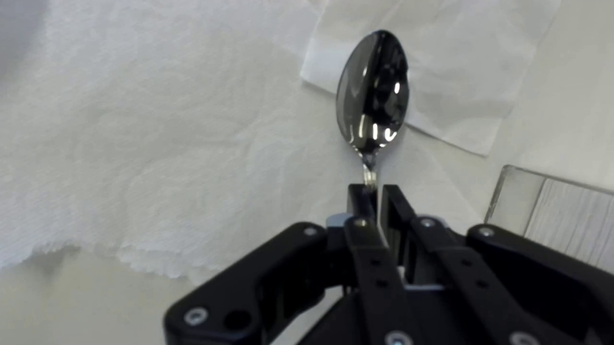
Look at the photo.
Give me the longest visible dimension of the slim grey metal spoon at (371,96). Use cm. Roughly is fine. 6 cm
Please work out how wide the slim grey metal spoon at (371,96) is. Use cm. Roughly is fine. 3 cm
For this image, determine the depth of the slim grey metal spoon at (371,96). Use cm. Roughly is fine. 16 cm
